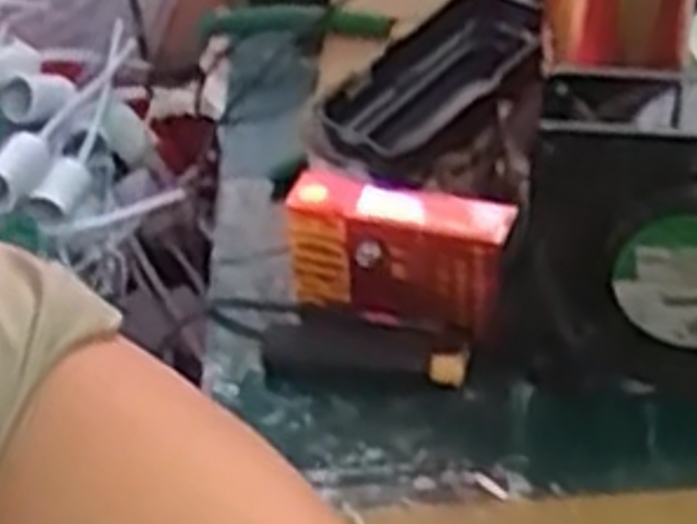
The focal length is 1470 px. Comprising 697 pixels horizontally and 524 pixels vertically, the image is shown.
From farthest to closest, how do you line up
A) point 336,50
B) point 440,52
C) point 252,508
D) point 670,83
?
1. point 336,50
2. point 440,52
3. point 670,83
4. point 252,508

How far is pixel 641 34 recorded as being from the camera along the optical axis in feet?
1.851

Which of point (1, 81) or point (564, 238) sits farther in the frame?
point (1, 81)

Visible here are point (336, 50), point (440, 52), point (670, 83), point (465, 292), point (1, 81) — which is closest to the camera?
point (670, 83)

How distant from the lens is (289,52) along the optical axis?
75.0 centimetres

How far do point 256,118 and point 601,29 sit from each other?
0.203 m

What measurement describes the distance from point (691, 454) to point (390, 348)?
0.398ft

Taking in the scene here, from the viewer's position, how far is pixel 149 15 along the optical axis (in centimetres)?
125.8

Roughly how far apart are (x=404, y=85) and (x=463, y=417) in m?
0.154

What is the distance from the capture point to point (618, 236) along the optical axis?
50.9 cm

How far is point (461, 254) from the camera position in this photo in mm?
554

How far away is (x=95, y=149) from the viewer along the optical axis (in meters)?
0.926

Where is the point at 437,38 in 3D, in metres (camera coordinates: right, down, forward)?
(0.039, -0.097, 0.644)

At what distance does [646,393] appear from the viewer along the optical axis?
0.557 m

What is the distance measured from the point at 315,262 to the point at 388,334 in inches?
1.61

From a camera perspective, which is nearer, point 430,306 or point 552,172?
point 552,172

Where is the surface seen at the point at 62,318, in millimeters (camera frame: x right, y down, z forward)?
(-77, 15, 397)

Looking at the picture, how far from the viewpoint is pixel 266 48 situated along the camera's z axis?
2.474 ft

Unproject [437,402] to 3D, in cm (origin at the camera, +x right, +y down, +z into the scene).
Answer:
(3.4, 5.4, 56.6)

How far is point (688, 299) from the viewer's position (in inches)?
20.21

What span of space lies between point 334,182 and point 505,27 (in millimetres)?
113

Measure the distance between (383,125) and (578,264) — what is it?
12.4 centimetres

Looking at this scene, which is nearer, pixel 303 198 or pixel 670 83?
pixel 670 83
